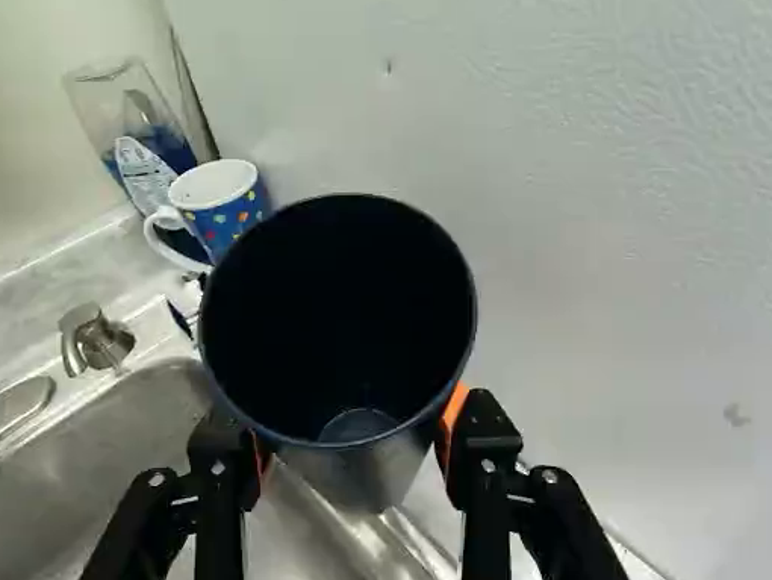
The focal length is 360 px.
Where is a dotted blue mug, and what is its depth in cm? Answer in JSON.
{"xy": [220, 197], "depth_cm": 34.9}
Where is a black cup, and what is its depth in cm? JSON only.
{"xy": [341, 303], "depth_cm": 15.4}
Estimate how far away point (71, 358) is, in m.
0.322
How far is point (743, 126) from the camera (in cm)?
10.5
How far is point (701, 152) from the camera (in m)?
0.116
